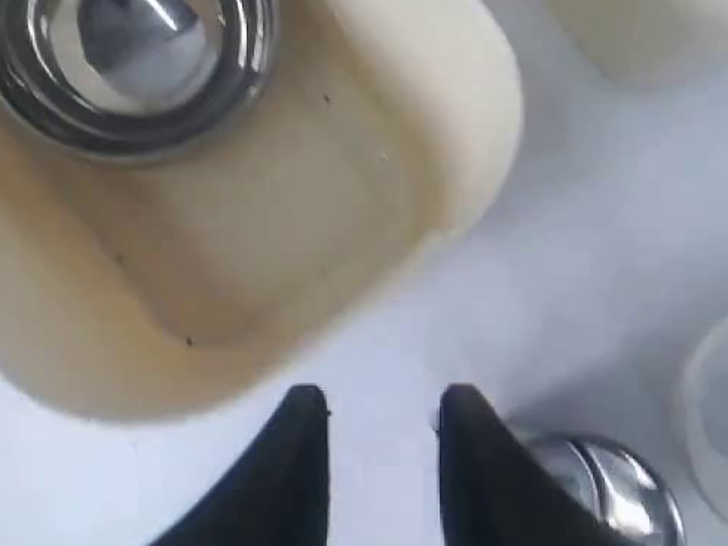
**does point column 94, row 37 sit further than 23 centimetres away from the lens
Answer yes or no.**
yes

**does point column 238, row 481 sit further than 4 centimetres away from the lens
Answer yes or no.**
yes

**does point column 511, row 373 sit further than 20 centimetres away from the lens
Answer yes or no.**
yes

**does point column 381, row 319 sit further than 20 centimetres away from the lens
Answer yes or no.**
yes

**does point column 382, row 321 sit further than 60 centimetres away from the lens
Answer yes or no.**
no

